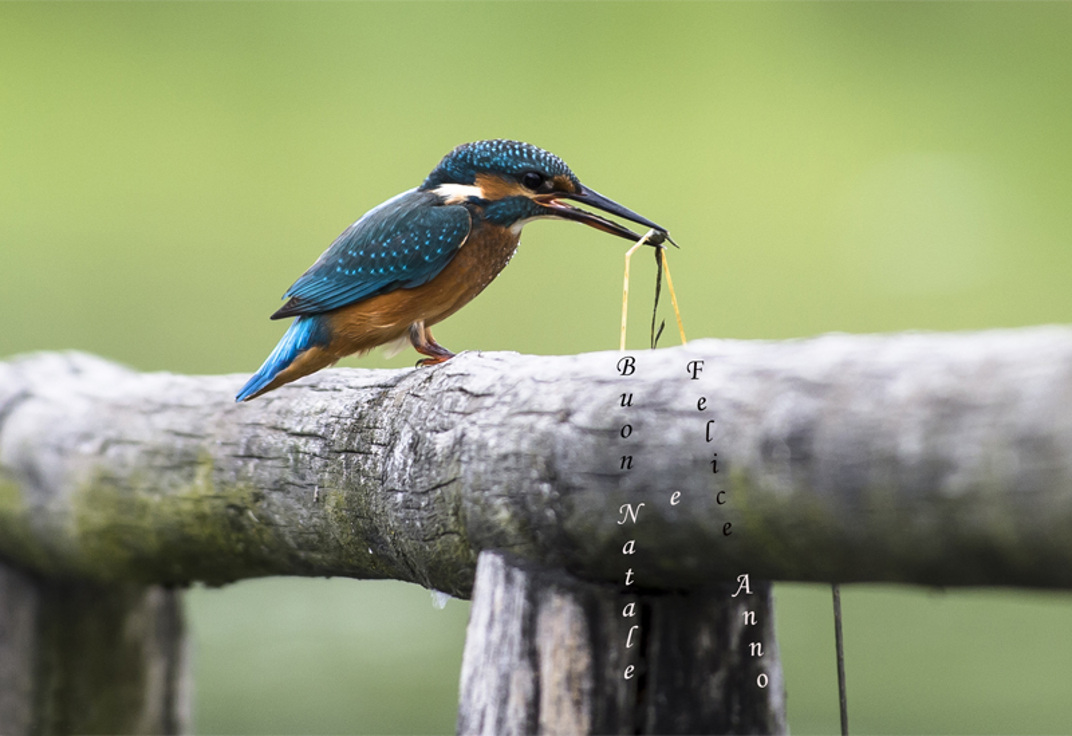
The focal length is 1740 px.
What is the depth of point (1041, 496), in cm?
37.4
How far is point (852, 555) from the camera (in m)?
0.402
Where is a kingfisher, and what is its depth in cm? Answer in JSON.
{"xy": [425, 256], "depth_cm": 59.1}
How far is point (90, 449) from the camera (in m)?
0.633
